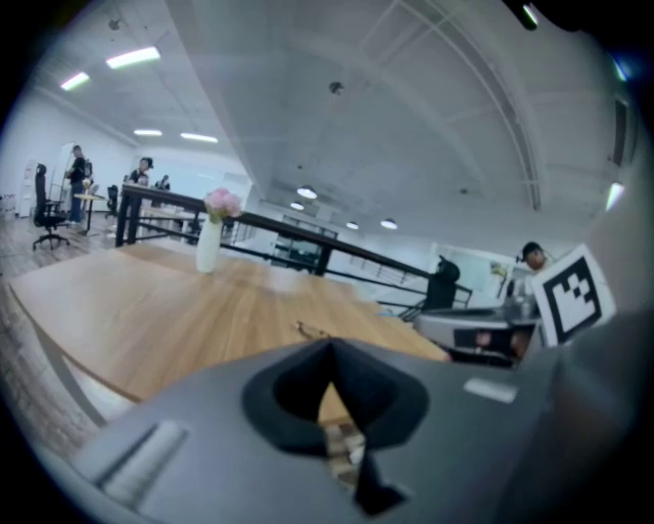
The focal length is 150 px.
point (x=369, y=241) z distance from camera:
7.16 meters
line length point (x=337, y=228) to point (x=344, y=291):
6.72 meters
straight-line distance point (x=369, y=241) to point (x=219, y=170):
6.55 meters
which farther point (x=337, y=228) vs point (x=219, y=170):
Point (x=337, y=228)
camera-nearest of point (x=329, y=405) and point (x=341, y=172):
Point (x=329, y=405)
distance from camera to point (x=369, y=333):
0.43 meters
